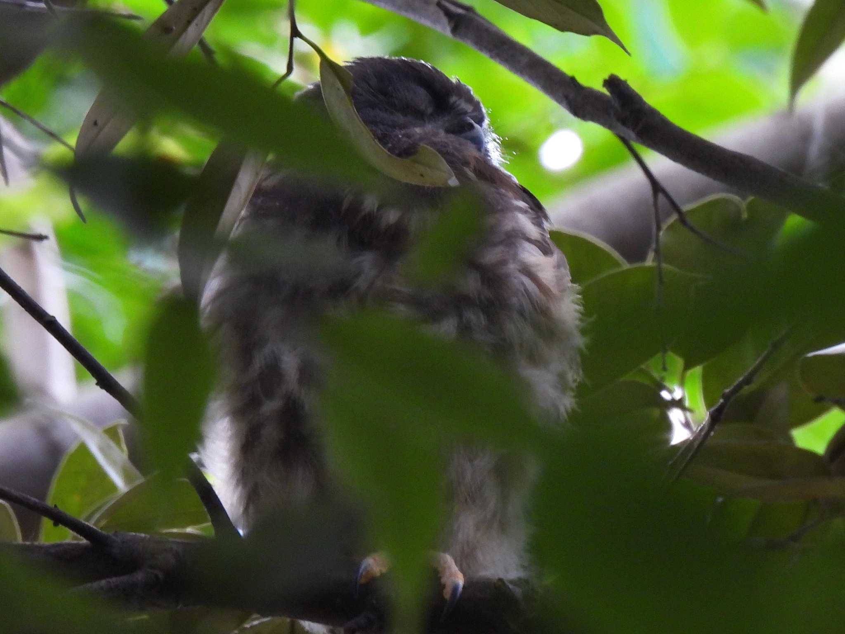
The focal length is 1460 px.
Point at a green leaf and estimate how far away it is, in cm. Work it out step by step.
Location: (215, 100)
Endpoints: (71, 34), (370, 176)
Size in the image = sqrt((370 - 71)**2 + (176 - 34)**2) = 331 px
Physical size ~ 9.5 cm
Depth = focal length * physical size / size in the image = 1460 * 9.5 / 331 = 41.9 cm
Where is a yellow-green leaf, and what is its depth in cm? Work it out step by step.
Location: (215, 210)
Endpoints: (182, 290), (241, 146)
Size in the image = sqrt((241 - 182)**2 + (290 - 146)**2) = 156 px
Physical size ~ 5.5 cm
Depth = focal length * physical size / size in the image = 1460 * 5.5 / 156 = 51.5 cm
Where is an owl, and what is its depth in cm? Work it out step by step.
Location: (368, 273)
Endpoints: (368, 565), (432, 70)
Size in the image = sqrt((432 - 368)**2 + (565 - 70)**2) = 499 px
Physical size ~ 25.7 cm
Depth = focal length * physical size / size in the image = 1460 * 25.7 / 499 = 75.2 cm
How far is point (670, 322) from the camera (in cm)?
44.0
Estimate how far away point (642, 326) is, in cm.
45.1
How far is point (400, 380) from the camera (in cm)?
44.3
